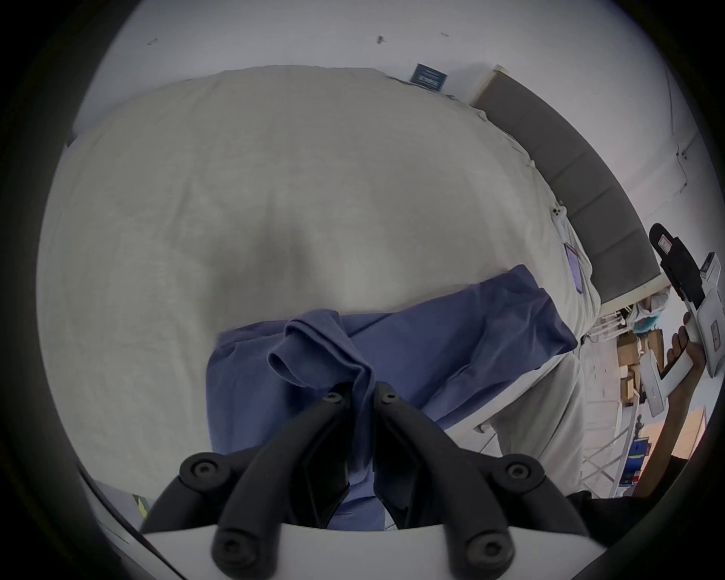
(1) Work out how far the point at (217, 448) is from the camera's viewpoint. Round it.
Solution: 13 centimeters.
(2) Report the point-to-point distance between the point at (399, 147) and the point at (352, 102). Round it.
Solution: 20 centimeters.
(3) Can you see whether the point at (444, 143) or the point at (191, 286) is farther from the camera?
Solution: The point at (444, 143).
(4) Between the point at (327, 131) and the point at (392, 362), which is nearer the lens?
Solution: The point at (392, 362).
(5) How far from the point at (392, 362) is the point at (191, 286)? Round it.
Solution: 22 centimeters.
